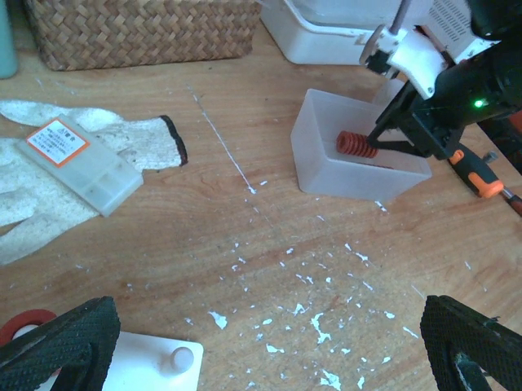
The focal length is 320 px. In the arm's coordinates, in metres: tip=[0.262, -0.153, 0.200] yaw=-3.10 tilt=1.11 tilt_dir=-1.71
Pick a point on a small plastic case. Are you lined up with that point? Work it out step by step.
Small plastic case: pixel (81, 163)
Where the gripper would land, going straight down: (188, 378)
Offset right in the picture ≈ -0.119 m
Offset up in the picture ≈ 0.157 m
Picture right, in the arm's axes = (cos(yaw), sin(yaw)) = (cos(-3.10), sin(-3.10)) = (-0.999, -0.042)
Picture up, in the arm's axes = (-sin(yaw), cos(yaw)) = (0.042, -0.999)
Move = offset right · picture right + offset up · picture up = -0.119 · (-0.999, -0.042) + 0.157 · (0.042, -0.999) = (0.125, -0.152) m
Target = tip + move = (0.262, -0.153) + (0.125, -0.152) = (0.387, -0.305) m
Distance to move = √(0.125² + (-0.152)²) = 0.197 m
Lined up (within 0.02 m)? 0.197 ≥ 0.02, so no
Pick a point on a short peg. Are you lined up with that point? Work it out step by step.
Short peg: pixel (181, 355)
Where the gripper would land, going straight down: (188, 378)
Offset right in the picture ≈ -0.014 m
Offset up in the picture ≈ 0.005 m
Picture right, in the arm's axes = (cos(yaw), sin(yaw)) = (cos(-3.10), sin(-3.10)) = (-0.999, -0.042)
Picture up, in the arm's axes = (-sin(yaw), cos(yaw)) = (0.042, -0.999)
Move = offset right · picture right + offset up · picture up = -0.014 · (-0.999, -0.042) + 0.005 · (0.042, -0.999) = (0.014, -0.004) m
Target = tip + move = (0.262, -0.153) + (0.014, -0.004) = (0.276, -0.157) m
Distance to move = √(0.014² + (-0.004)²) = 0.015 m
Lined up (within 0.02 m)? 0.015 < 0.02, so yes
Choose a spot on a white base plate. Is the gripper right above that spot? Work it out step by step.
White base plate: pixel (155, 358)
Where the gripper would land, going straight down: (188, 378)
Offset right in the picture ≈ -0.026 m
Offset up in the picture ≈ 0.011 m
Picture right, in the arm's axes = (cos(yaw), sin(yaw)) = (cos(-3.10), sin(-3.10)) = (-0.999, -0.042)
Picture up, in the arm's axes = (-sin(yaw), cos(yaw)) = (0.042, -0.999)
Move = offset right · picture right + offset up · picture up = -0.026 · (-0.999, -0.042) + 0.011 · (0.042, -0.999) = (0.026, -0.010) m
Target = tip + move = (0.262, -0.153) + (0.026, -0.010) = (0.288, -0.163) m
Distance to move = √(0.026² + (-0.010)²) = 0.028 m
Lined up (within 0.02 m)? 0.028 ≥ 0.02, so no
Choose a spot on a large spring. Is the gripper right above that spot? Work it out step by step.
Large spring: pixel (357, 145)
Where the gripper would land, going straight down: (188, 378)
Offset right in the picture ≈ 0.177 m
Offset up in the picture ≈ 0.276 m
Picture right, in the arm's axes = (cos(yaw), sin(yaw)) = (cos(-3.10), sin(-3.10)) = (-0.999, -0.042)
Picture up, in the arm's axes = (-sin(yaw), cos(yaw)) = (0.042, -0.999)
Move = offset right · picture right + offset up · picture up = 0.177 · (-0.999, -0.042) + 0.276 · (0.042, -0.999) = (-0.165, -0.283) m
Target = tip + move = (0.262, -0.153) + (-0.165, -0.283) = (0.097, -0.436) m
Distance to move = √((-0.165)² + (-0.283)²) = 0.328 m
Lined up (within 0.02 m)? 0.328 ≥ 0.02, so no
